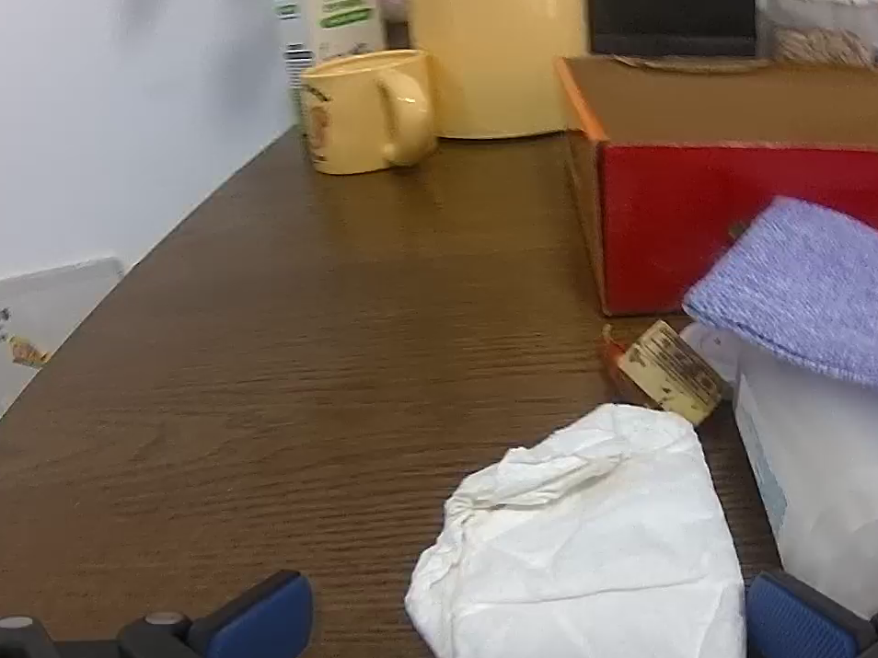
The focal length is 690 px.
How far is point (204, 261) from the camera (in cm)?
36.6
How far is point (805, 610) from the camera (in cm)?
11.5
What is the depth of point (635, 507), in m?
0.174
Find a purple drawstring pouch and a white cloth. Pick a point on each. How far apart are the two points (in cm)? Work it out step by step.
Purple drawstring pouch: pixel (814, 288), depth ≈ 18.9 cm
White cloth: pixel (574, 591), depth ≈ 15.2 cm
Difference across the image ≈ 10.6 cm
Depth difference = 18.9 - 15.2 = 3.7 cm
Straight-line distance = sqrt(difference across the image^2 + depth difference^2) = sqrt(10.6^2 + 3.7^2) = 11.2 cm
